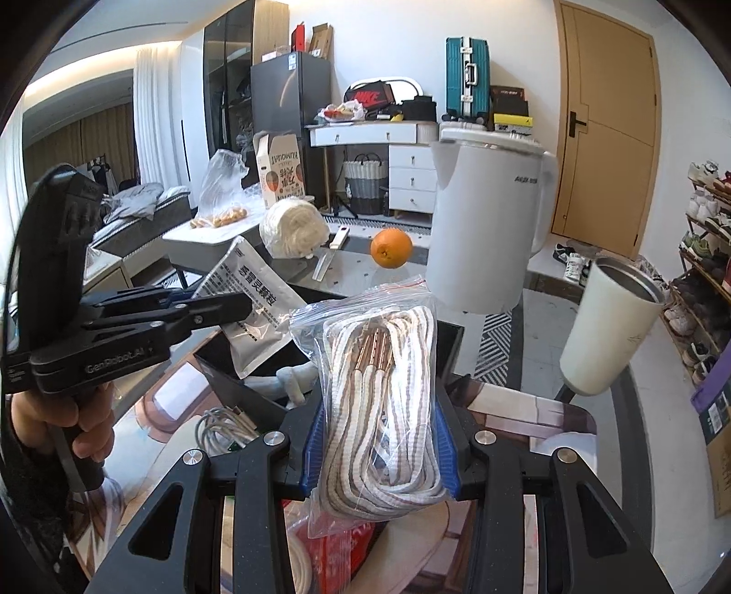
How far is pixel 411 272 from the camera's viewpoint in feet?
1.438

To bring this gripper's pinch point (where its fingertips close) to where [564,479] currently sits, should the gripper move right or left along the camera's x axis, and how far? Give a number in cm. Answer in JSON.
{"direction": "right", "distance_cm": 5.0}

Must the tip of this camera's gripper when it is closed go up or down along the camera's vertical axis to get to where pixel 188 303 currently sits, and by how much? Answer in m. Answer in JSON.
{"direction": "up", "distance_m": 0.044}

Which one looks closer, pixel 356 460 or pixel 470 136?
pixel 356 460

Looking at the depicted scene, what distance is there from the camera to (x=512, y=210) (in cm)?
27.0

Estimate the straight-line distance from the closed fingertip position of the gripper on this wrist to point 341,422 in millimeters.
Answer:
33

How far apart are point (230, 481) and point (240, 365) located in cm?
12.1

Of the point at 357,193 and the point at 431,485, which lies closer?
the point at 431,485

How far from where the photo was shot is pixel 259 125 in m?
1.809

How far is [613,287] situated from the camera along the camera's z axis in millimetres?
165

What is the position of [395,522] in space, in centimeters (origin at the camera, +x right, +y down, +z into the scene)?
(1.1, 14.1, 15.3)

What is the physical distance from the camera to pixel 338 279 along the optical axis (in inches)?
16.56

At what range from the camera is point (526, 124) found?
50.21 inches

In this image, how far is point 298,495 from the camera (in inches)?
2.53

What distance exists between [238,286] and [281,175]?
1111 mm

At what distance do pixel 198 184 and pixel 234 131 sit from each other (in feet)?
2.860

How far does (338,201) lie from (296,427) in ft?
7.887

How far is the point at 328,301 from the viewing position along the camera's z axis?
149mm

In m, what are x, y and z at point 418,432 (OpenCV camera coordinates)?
(0.014, 0.042, 0.094)

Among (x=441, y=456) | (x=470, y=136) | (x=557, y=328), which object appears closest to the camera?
(x=441, y=456)

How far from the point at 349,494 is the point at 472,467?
0.151 feet

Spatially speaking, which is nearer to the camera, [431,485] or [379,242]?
[431,485]

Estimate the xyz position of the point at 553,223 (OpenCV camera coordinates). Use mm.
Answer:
(1438, -765, 1897)

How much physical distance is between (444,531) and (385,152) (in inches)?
88.71

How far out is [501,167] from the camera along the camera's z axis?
24.2 cm

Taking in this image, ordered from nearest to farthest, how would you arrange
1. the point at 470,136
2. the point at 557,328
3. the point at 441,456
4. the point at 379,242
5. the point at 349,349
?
the point at 441,456, the point at 349,349, the point at 470,136, the point at 557,328, the point at 379,242

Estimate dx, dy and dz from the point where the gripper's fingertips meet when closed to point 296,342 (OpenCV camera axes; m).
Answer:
(-0.042, -0.024, 0.007)
